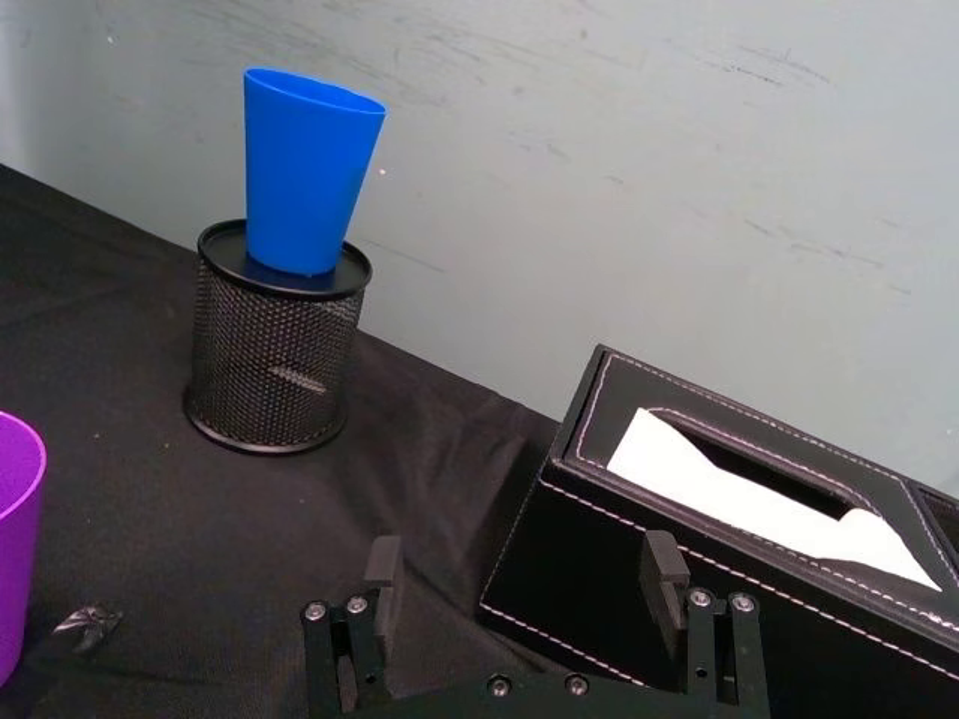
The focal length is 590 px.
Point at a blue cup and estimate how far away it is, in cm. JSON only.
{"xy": [310, 128], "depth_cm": 24.4}
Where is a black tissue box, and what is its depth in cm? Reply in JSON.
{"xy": [860, 640], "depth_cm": 20.2}
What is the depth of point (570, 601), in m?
0.237
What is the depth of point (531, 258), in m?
0.703
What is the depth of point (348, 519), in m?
0.287
